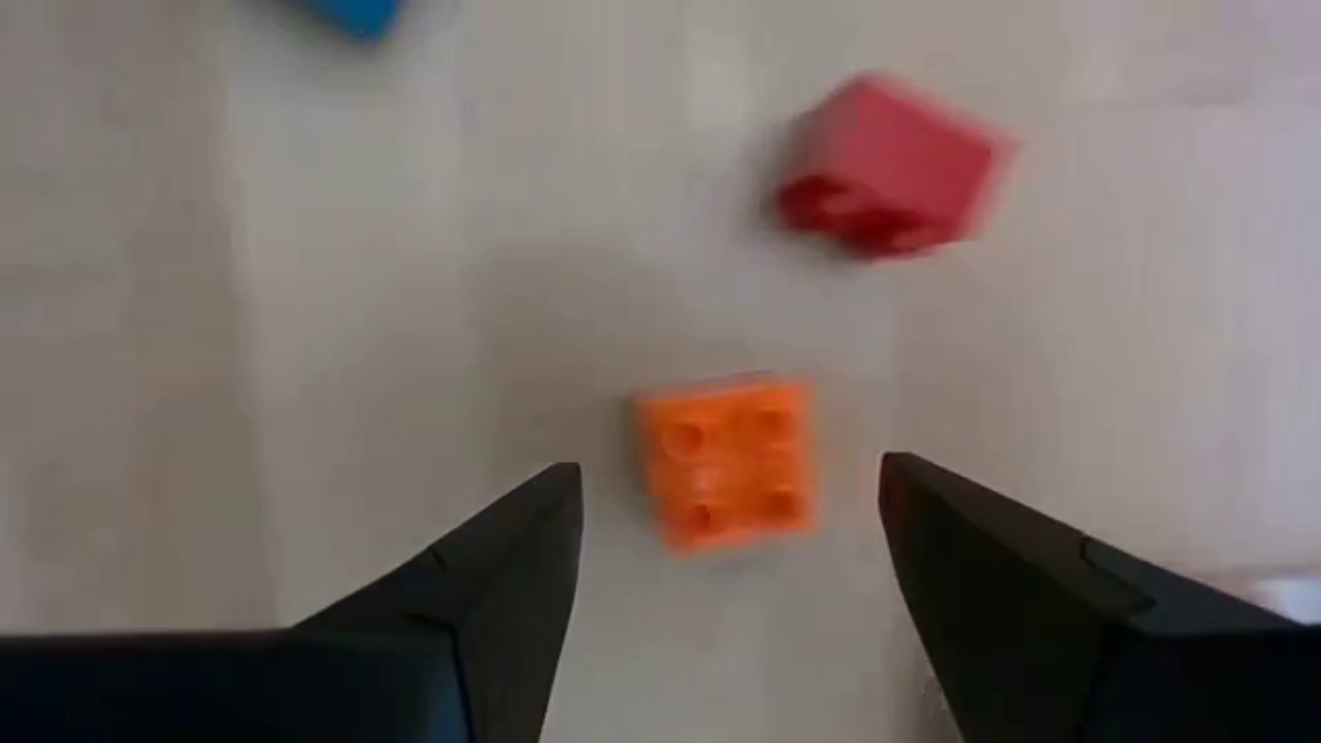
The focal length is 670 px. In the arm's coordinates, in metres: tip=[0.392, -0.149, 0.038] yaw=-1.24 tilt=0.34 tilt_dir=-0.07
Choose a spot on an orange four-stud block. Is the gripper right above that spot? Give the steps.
Orange four-stud block: at (721, 459)
Going straight down, the gripper lands at: (702, 464)
Error right in the image ≈ 0.003 m
Error up in the image ≈ 0.001 m
Image right, in the arm's axes = (cos(yaw), sin(yaw)) = (cos(-1.24), sin(-1.24)) = (0.325, -0.946)
Image up, in the arm's axes = (-sin(yaw), cos(yaw)) = (0.946, 0.325)
Move = error right · image right + error up · image up = 0.003 · (0.325, -0.946) + 0.001 · (0.946, 0.325) = (0.002, -0.003) m
Goal = tip + move = (0.392, -0.149) + (0.002, -0.003) = (0.394, -0.152) m
Distance to move = √(0.002² + (-0.003)²) = 0.004 m
Lined up (within 0.02 m)? 0.004 < 0.02, so yes
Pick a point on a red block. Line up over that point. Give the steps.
Red block: at (890, 168)
Going straight down, the gripper lands at: (702, 464)
Error right in the image ≈ 0.030 m
Error up in the image ≈ 0.054 m
Image right, in the arm's axes = (cos(yaw), sin(yaw)) = (cos(-1.24), sin(-1.24)) = (0.325, -0.946)
Image up, in the arm's axes = (-sin(yaw), cos(yaw)) = (0.946, 0.325)
Move = error right · image right + error up · image up = 0.030 · (0.325, -0.946) + 0.054 · (0.946, 0.325) = (0.061, -0.011) m
Goal = tip + move = (0.392, -0.149) + (0.061, -0.011) = (0.453, -0.160) m
Distance to move = √(0.061² + (-0.011)²) = 0.062 m
Already lined up (within 0.02 m)? 0.062 ≥ 0.02, so no
